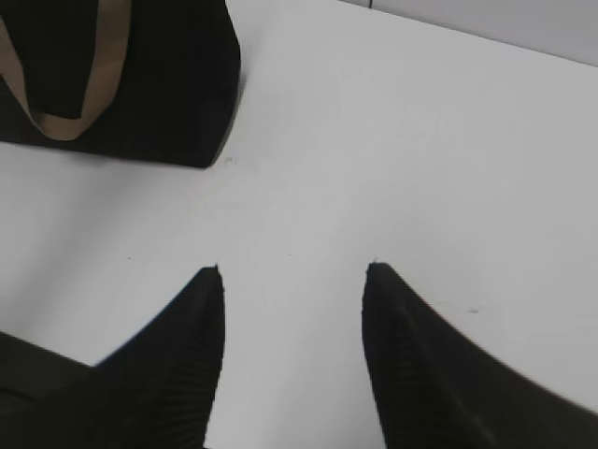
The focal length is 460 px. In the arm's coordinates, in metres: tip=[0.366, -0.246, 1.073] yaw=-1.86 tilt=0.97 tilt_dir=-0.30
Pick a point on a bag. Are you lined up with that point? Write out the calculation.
Bag: pixel (117, 79)
Going straight down, the gripper lands at: (284, 427)
Offset right in the picture ≈ -0.153 m
Offset up in the picture ≈ 0.280 m
Picture right, in the arm's axes = (cos(yaw), sin(yaw)) = (cos(-1.86), sin(-1.86)) = (-0.285, -0.958)
Picture up, in the arm's axes = (-sin(yaw), cos(yaw)) = (0.958, -0.285)
Move = offset right × picture right + offset up × picture up = -0.153 × (-0.285, -0.958) + 0.280 × (0.958, -0.285) = (0.312, 0.067) m
Target = tip + move = (0.366, -0.246) + (0.312, 0.067) = (0.678, -0.179) m
Length of the move = √(0.312² + 0.067²) = 0.319 m
Lined up (within 0.02 m)? 0.319 ≥ 0.02, so no
